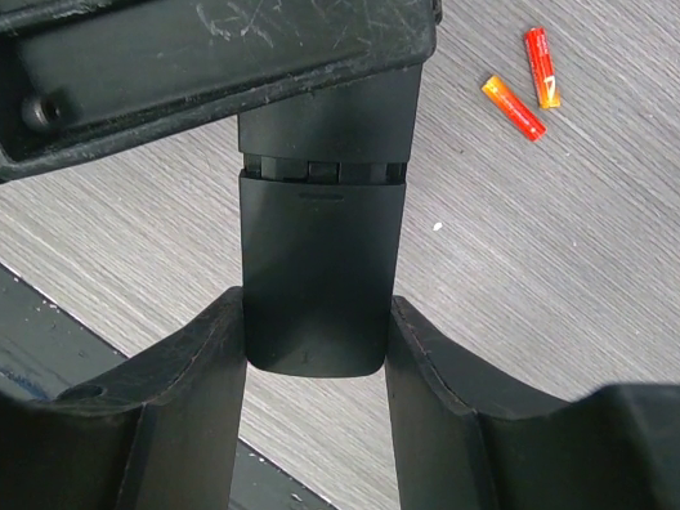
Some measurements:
| the spot at (81, 390) z-depth | 7.4 centimeters. |
| the spot at (387, 505) range from camera | 34.2 centimeters. |
| the spot at (88, 255) depth | 30.6 centimeters. |
| the spot at (557, 85) z distance from camera | 28.0 centimeters. |
| range to the spot at (44, 459) | 4.5 centimeters. |
| depth reading for the spot at (3, 229) | 30.3 centimeters. |
| 3D distance between the spot at (152, 420) and the spot at (3, 229) | 30.4 centimeters. |
| the spot at (152, 420) depth (from camera) | 6.4 centimeters. |
